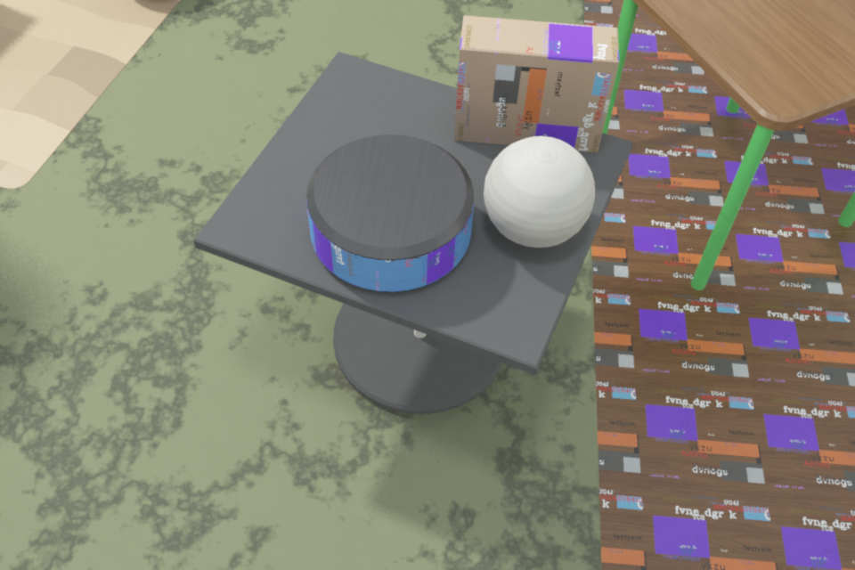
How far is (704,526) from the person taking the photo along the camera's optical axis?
1518mm

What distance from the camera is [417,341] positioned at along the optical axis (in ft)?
2.05

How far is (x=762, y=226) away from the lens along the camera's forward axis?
1.91 m

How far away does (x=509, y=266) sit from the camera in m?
0.48

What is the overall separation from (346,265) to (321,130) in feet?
0.39

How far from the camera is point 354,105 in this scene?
1.805 ft

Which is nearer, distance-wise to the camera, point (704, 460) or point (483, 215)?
point (483, 215)

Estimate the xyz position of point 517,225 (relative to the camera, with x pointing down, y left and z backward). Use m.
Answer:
(-0.029, -0.044, -0.455)

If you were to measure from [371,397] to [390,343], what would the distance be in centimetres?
4.3

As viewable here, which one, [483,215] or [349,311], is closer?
[483,215]

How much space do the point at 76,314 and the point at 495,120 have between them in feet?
1.08

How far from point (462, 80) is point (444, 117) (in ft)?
0.17

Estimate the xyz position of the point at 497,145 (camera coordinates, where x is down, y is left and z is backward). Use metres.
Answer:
(-0.081, -0.041, -0.533)

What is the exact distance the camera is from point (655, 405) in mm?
1653

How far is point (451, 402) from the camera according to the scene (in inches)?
23.48

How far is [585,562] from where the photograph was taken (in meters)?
0.54

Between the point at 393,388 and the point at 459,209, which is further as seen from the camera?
the point at 393,388
